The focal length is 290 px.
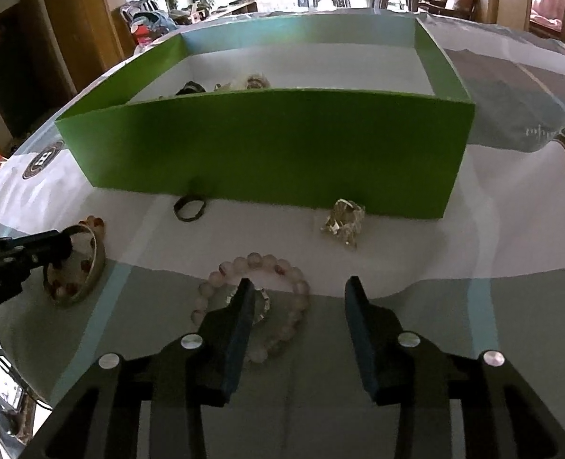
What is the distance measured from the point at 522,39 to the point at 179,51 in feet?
2.460

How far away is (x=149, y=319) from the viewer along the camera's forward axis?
0.460 feet

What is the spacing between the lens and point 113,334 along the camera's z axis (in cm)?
13.6

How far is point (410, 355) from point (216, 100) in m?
0.127

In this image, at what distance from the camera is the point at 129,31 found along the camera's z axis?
238.3 centimetres

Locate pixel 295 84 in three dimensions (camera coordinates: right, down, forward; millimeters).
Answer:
(12, -150, 275)

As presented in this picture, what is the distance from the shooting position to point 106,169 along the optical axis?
196 millimetres

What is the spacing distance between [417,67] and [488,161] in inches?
4.47

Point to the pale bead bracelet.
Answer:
[294,283]

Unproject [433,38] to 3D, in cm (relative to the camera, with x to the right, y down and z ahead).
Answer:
(10.7, -13.6, 15.5)

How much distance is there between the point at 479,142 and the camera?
0.625 ft

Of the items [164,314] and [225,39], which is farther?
[225,39]

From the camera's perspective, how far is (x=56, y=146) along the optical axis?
1.049ft

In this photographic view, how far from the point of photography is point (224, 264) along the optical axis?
0.152m

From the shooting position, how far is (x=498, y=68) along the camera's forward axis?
291 mm

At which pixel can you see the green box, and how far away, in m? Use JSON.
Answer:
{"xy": [282, 150], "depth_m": 0.141}

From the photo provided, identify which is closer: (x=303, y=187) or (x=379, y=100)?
(x=379, y=100)

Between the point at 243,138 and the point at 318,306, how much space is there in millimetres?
89

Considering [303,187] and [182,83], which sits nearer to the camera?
[303,187]
